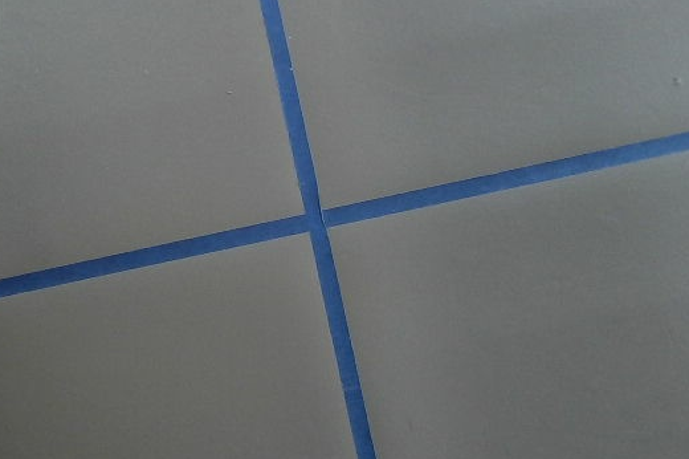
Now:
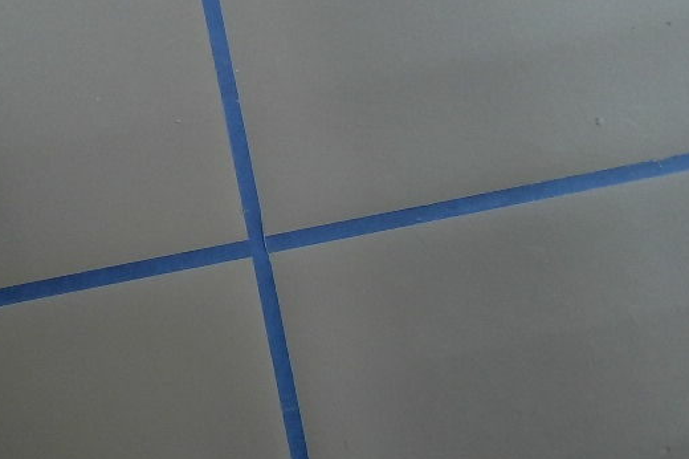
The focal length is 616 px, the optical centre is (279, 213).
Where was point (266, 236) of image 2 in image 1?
[324, 210]
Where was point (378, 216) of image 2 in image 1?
[441, 187]
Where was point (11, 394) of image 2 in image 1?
[66, 375]
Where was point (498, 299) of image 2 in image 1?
[570, 272]
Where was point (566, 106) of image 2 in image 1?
[641, 66]
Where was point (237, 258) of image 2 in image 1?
[294, 233]
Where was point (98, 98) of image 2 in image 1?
[147, 71]
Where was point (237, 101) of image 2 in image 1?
[291, 70]
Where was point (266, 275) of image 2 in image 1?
[325, 250]
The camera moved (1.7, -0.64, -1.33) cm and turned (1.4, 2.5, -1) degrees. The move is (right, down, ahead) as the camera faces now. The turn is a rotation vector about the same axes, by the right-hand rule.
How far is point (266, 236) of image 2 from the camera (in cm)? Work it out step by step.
Match in image 1: (324, 210)
Lens distortion: small
With the camera's turn undone = (324, 210) rotated by (-1.4, -2.5, 1) degrees = (297, 226)
Parallax in x = 297 - 266 = 31 px
Pixels from centre = 297 - 279 = 18 px
Depth = (focal length × move right - pixels from centre × move ahead) / parallax = (616 × 1.7 - 18 × (-1.33)) / 31 = (1047.2 - (-23.94)) / 31 = 1071.14 / 31 = 34.6 cm
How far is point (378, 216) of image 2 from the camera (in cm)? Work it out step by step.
Match in image 1: (441, 187)
Lens distortion: small
With the camera's turn undone = (441, 187) rotated by (-1.4, -2.5, 1) degrees = (413, 205)
Parallax in x = 413 - 378 = 35 px
Pixels from centre = 413 - 279 = 134 px
Depth = (focal length × move right - pixels from centre × move ahead) / parallax = (616 × 1.7 - 134 × (-1.33)) / 35 = (1047.2 - (-178.22)) / 35 = 1225.42 / 35 = 35.0 cm
